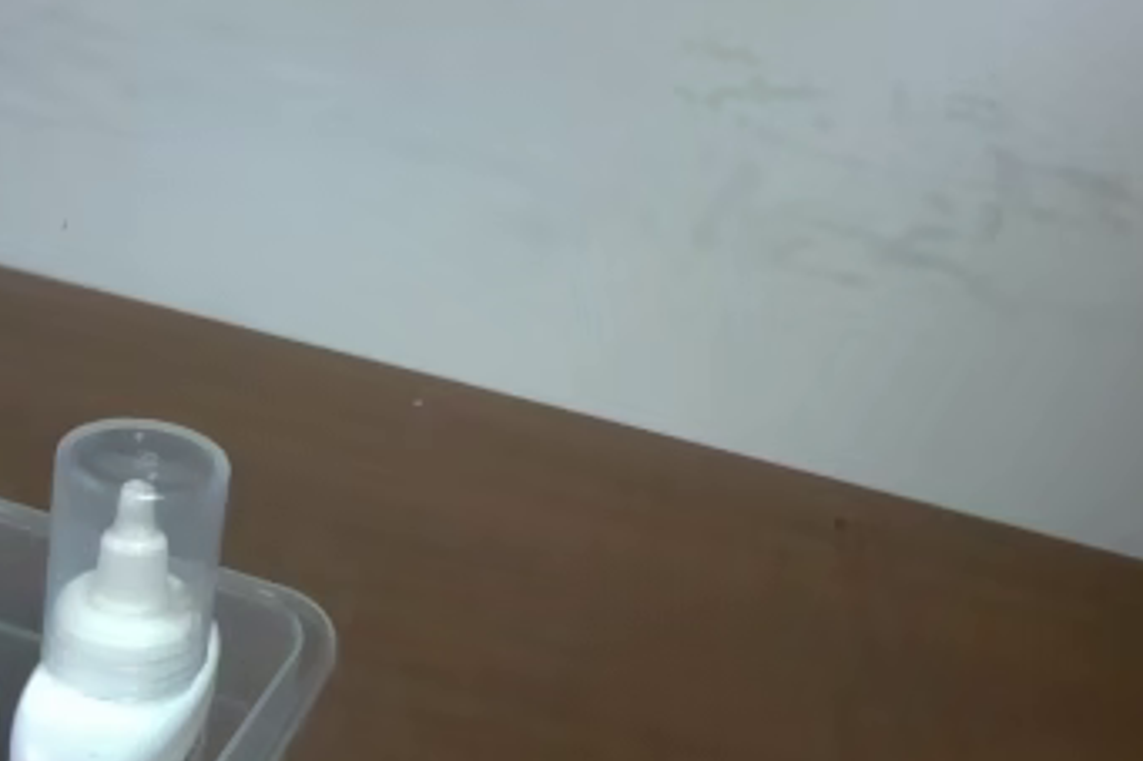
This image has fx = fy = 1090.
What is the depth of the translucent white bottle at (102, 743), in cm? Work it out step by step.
Physical size: about 3.3 cm
Edges: (11, 736), (201, 751)
Apparent size = sqrt((201 - 11)^2 + (751 - 736)^2) = 191 px
Depth = focal length * physical size / apparent size = 1090 * 3.3 / 191 = 18.8 cm
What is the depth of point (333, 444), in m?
0.530
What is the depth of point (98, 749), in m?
0.186
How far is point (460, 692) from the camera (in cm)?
38.9
